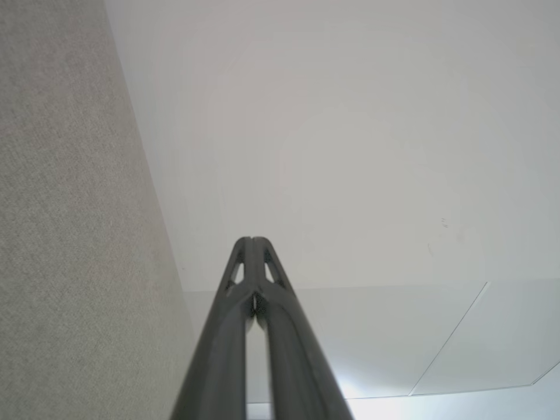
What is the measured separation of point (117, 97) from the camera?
29.5cm

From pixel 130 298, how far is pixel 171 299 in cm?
16.9

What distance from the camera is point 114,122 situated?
286mm

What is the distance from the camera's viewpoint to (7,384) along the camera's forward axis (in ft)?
0.493

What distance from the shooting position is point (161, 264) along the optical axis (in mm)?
417

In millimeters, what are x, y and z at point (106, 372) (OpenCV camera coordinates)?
(-159, 150, 250)

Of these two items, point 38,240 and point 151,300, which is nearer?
point 38,240

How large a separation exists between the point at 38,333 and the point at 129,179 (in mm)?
183

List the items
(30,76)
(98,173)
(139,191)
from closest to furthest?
(30,76)
(98,173)
(139,191)

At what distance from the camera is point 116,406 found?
267 millimetres

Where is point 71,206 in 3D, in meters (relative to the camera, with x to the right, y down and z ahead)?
(-0.163, -0.002, 0.208)

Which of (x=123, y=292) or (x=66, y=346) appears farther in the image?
(x=123, y=292)

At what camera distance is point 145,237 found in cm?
35.7

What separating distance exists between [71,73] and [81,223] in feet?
0.409

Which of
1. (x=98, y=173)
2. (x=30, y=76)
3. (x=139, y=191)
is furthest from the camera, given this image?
(x=139, y=191)

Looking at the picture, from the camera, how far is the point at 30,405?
16.6 centimetres

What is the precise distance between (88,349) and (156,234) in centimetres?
19.3

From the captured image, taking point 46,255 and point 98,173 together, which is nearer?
point 46,255

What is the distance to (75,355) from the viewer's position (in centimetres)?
20.9

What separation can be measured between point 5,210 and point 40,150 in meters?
0.050

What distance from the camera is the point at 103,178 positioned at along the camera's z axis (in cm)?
25.7

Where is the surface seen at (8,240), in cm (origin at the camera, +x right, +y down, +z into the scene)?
(-15.9, 1.8, 15.1)

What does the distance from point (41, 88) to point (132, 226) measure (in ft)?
0.569
